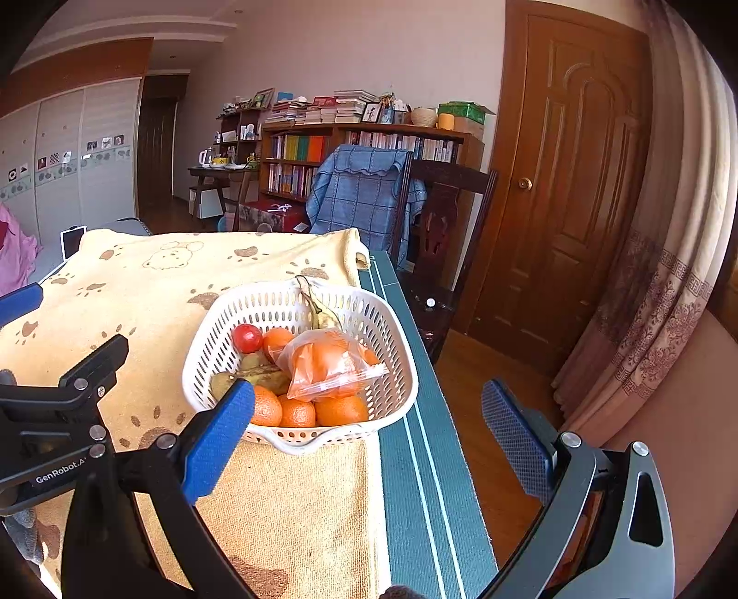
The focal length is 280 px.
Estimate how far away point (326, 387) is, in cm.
18.0
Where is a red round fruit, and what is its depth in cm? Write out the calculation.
Location: (246, 337)
Endpoints: (243, 323), (251, 353)
Size in pixels = sqrt((251 - 243)**2 + (353 - 323)**2) = 31 px
True size ~ 2.8 cm
Depth = focal length * true size / size in pixels = 280 * 2.8 / 31 = 25.3 cm
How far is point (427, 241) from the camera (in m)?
1.21
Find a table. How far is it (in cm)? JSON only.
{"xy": [428, 484], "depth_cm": 19.1}
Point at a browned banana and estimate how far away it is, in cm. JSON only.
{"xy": [260, 378], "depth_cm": 21.8}
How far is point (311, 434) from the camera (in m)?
0.15
